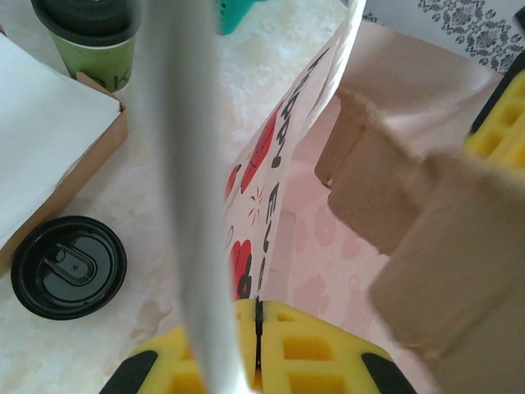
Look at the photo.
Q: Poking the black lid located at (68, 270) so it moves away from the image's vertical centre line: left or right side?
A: Right
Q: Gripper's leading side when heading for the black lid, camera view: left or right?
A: Left
